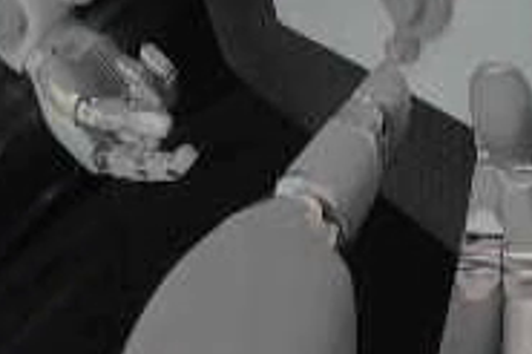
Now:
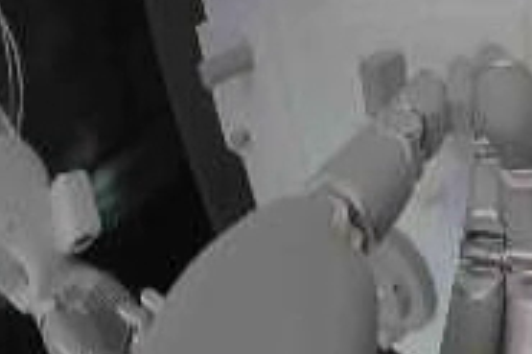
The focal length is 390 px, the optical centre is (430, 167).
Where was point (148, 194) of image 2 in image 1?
[147, 27]
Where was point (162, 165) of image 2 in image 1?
out of view
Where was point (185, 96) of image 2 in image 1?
out of view
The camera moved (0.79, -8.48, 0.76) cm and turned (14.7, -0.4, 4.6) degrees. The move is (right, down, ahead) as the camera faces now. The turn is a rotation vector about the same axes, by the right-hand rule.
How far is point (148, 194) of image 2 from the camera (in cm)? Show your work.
In image 1: (147, 27)
Lens distortion: too large to triangulate
Estimated depth ≈ 110.1 cm
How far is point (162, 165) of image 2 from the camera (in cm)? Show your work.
In image 1: out of view, so can't triangulate
Estimated depth ≈ 114.4 cm
